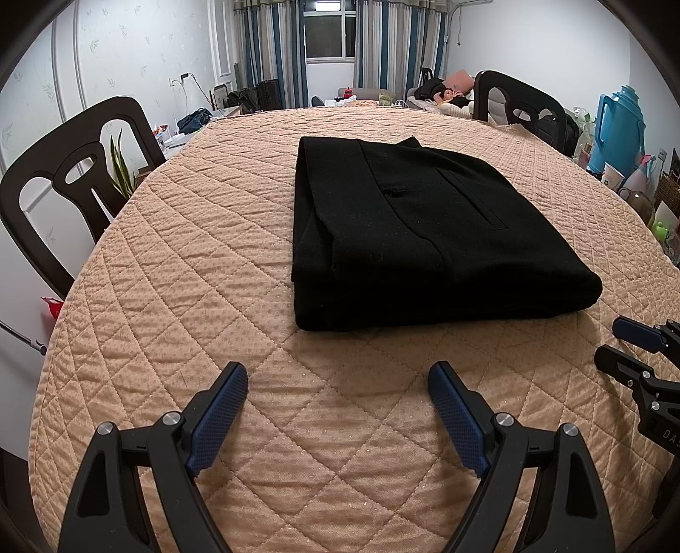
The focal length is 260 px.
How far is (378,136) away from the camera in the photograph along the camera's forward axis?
0.327 meters

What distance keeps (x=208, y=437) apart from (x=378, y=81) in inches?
176.38

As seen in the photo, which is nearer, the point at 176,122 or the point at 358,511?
the point at 358,511

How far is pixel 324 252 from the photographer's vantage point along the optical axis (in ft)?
0.396

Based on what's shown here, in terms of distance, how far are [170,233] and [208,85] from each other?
3.235 metres

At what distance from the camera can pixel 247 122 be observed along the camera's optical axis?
16.62 inches

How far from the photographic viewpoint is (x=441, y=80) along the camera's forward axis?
7.685 ft

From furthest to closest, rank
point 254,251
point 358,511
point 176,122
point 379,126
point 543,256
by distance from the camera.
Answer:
1. point 176,122
2. point 379,126
3. point 254,251
4. point 543,256
5. point 358,511

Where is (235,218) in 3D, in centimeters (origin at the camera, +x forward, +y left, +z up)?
(19.5, 8.1, 6.0)

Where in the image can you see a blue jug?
(616, 128)

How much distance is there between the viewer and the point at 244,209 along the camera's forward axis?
0.668 ft

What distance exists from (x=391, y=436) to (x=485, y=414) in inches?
1.65

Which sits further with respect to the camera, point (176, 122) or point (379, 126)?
point (176, 122)

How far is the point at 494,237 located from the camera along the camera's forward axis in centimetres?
13.4

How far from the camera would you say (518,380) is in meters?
0.108

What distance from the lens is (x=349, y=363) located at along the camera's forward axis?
0.391 feet

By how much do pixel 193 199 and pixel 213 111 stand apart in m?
2.867

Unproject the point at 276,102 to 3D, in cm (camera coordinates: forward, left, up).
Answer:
(297.3, 84.6, 275.4)

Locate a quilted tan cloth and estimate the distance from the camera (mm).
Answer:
[191, 264], 163 mm

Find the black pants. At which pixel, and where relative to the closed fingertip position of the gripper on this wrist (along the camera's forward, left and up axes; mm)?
[417, 230], offset (3, -44, 68)
